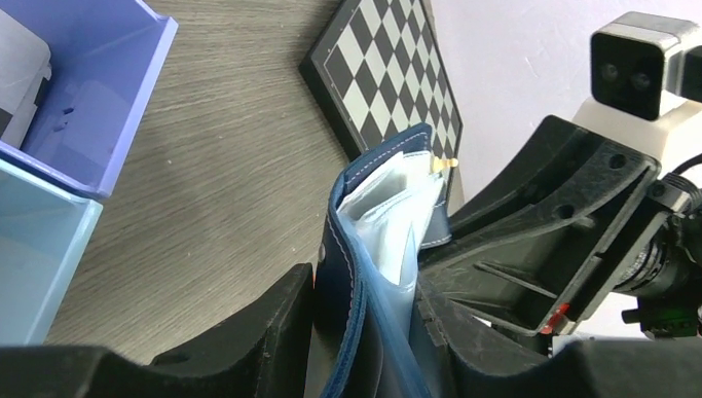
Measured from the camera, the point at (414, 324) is 110 mm away.
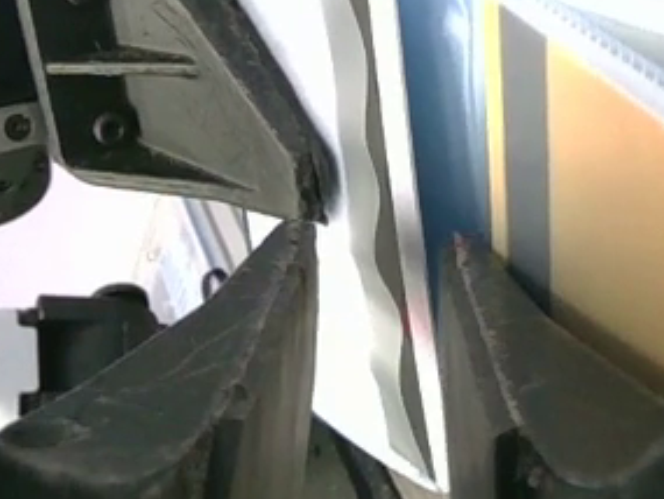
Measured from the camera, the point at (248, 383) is 87 mm away.
